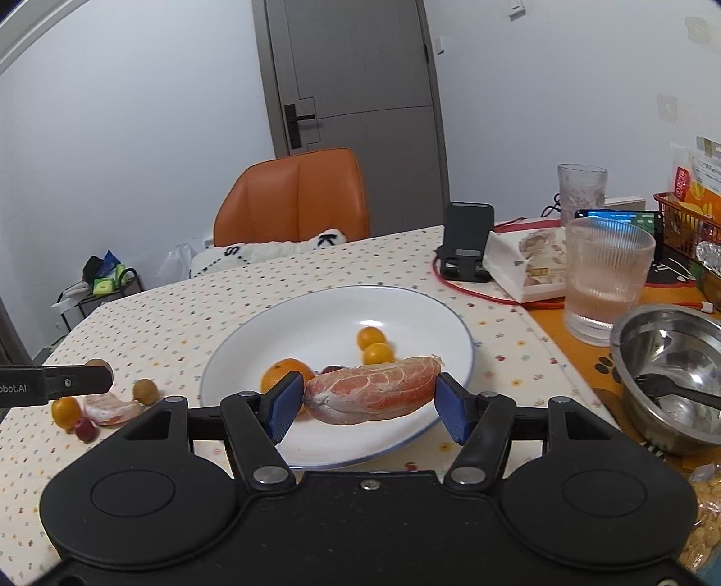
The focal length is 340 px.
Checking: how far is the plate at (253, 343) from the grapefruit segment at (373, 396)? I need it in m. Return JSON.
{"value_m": 0.199}

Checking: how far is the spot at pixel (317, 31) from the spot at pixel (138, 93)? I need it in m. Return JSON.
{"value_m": 1.017}

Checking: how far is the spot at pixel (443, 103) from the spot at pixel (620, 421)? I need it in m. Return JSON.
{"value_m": 1.722}

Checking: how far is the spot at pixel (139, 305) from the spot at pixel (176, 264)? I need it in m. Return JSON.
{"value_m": 1.148}

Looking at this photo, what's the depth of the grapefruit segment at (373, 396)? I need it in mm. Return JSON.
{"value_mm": 121}

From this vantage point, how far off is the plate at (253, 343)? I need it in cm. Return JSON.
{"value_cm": 28.9}

